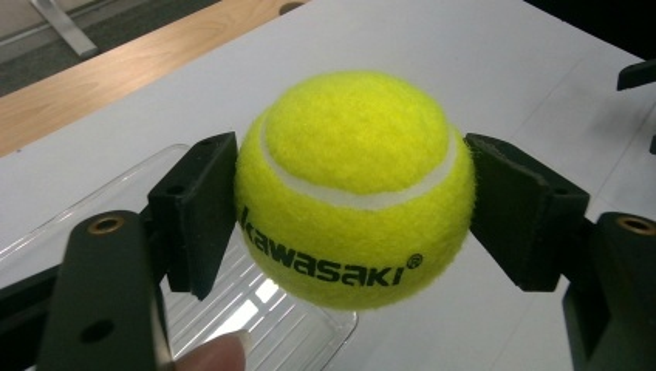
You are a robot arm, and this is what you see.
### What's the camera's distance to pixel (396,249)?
3.2in

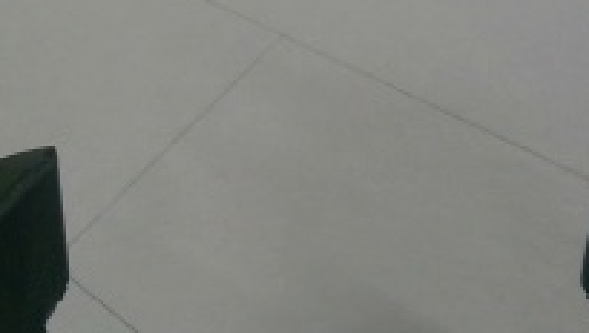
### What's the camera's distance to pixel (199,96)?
6.9in

